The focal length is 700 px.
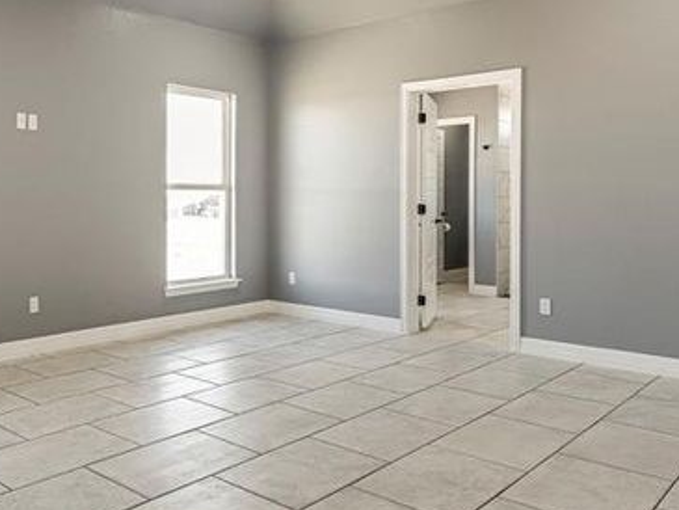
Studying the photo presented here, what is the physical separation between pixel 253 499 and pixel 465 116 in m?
7.53

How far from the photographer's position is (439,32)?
6.00 m

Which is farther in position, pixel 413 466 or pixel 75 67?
pixel 75 67

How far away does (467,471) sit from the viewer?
3.27 metres

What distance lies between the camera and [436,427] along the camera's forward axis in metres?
3.87

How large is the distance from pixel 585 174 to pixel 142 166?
3.38m

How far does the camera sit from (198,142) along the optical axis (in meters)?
6.42

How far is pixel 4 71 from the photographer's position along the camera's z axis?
4578mm

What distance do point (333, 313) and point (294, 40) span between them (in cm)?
269

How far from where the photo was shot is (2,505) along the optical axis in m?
2.51

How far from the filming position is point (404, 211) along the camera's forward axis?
6.33 m

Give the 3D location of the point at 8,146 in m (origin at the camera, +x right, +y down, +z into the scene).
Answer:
(-2.42, -0.80, 4.65)

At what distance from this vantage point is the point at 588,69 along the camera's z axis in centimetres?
542

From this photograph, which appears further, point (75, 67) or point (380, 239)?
point (380, 239)

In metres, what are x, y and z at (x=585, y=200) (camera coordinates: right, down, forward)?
(1.67, -0.41, 5.51)

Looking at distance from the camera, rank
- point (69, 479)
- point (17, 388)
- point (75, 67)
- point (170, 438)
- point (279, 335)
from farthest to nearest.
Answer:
point (279, 335), point (75, 67), point (17, 388), point (170, 438), point (69, 479)

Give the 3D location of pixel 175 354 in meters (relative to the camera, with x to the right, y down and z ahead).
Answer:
(-1.27, 0.76, 5.18)

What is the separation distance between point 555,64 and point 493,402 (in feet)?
8.59

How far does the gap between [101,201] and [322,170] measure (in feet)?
7.44

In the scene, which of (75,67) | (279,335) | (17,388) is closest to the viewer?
(17,388)

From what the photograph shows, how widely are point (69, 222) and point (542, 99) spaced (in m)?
3.70

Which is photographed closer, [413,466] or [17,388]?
[413,466]

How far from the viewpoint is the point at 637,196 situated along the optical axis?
210 inches
